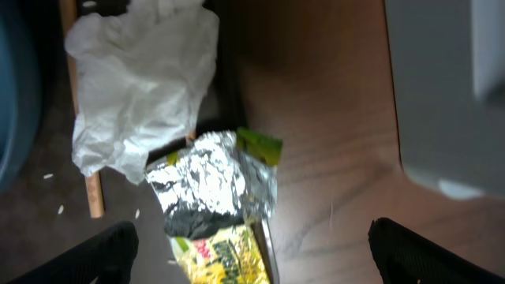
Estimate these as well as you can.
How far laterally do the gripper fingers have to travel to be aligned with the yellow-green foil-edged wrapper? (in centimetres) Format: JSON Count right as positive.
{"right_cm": -2.4}
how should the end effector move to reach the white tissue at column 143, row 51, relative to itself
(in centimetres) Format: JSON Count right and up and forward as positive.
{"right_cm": -5.6, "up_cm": 5.7, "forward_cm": 6.7}
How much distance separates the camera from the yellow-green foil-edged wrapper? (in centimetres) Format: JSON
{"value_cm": 18.1}
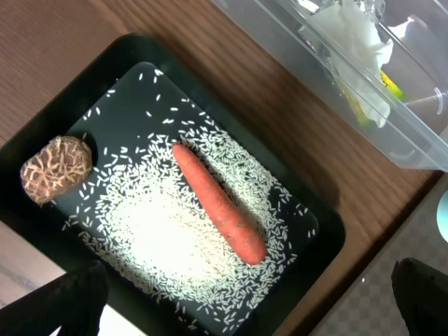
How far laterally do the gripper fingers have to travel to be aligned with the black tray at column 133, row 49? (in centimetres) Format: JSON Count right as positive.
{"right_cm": -10.5}
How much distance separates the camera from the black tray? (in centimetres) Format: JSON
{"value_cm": 26.9}
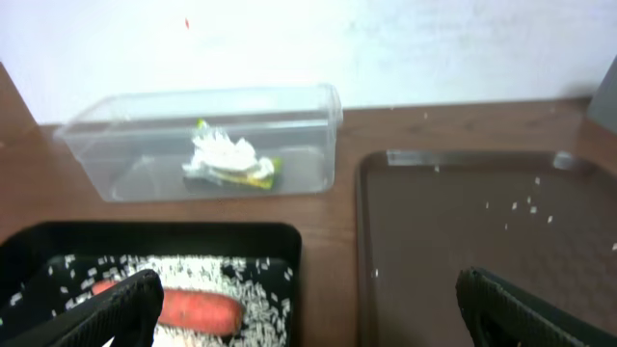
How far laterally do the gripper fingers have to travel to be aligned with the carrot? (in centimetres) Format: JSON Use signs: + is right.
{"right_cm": -7.8}
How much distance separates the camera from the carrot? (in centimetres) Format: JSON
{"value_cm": 22.9}
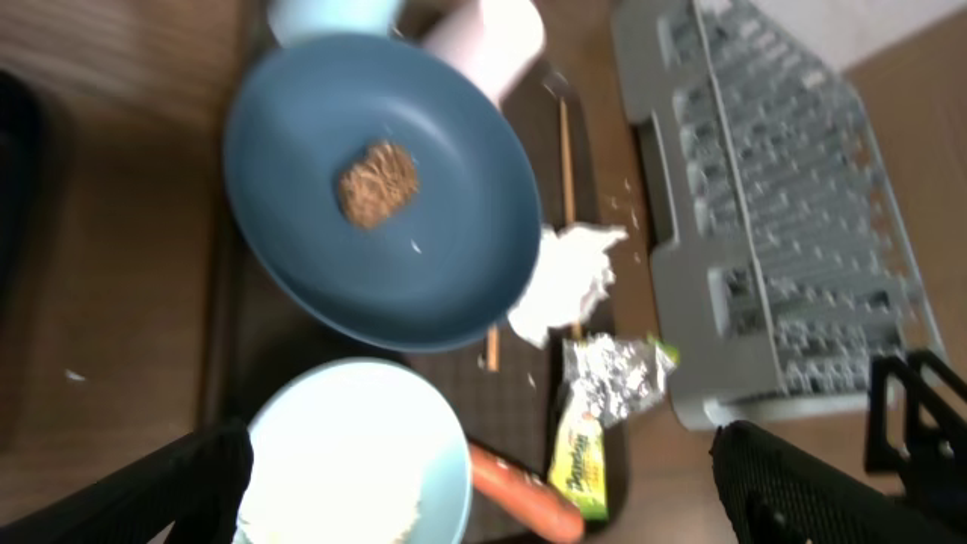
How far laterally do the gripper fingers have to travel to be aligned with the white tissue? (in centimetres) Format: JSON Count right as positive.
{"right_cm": 6.2}
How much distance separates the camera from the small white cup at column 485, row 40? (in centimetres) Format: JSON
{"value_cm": 32.5}
